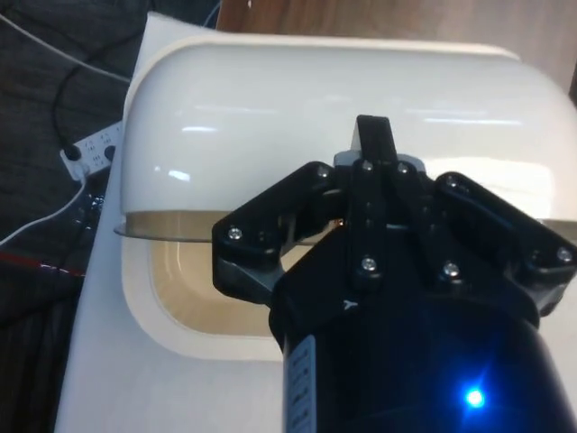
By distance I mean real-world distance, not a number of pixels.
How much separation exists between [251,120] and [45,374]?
0.98 metres

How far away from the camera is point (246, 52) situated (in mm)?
359

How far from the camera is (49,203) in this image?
1.37 metres

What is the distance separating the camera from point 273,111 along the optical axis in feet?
1.10

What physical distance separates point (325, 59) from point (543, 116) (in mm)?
141

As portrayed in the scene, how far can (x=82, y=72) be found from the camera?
135.8 cm

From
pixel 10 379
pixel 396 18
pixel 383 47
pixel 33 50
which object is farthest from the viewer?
pixel 33 50

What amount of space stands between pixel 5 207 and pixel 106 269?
94.2 cm

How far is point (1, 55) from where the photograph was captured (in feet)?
4.44

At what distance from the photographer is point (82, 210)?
1370mm

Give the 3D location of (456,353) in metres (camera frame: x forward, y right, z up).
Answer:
(0.117, 0.035, -0.027)

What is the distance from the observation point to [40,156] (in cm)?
136.4

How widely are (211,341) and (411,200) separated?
12.23 inches

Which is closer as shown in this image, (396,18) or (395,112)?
(395,112)

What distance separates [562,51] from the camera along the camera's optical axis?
57.8 cm

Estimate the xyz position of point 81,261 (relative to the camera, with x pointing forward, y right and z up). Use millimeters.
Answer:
(1374, -519, -87)

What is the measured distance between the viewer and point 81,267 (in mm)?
1374

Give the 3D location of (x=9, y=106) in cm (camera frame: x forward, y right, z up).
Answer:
(136.0, -69.0, 29.3)

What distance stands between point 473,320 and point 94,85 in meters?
1.39

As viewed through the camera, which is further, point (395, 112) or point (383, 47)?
point (383, 47)

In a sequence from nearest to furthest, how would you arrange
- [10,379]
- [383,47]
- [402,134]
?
[402,134] < [383,47] < [10,379]

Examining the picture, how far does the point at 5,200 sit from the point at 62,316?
41.8 centimetres

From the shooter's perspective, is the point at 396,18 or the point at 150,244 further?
the point at 396,18
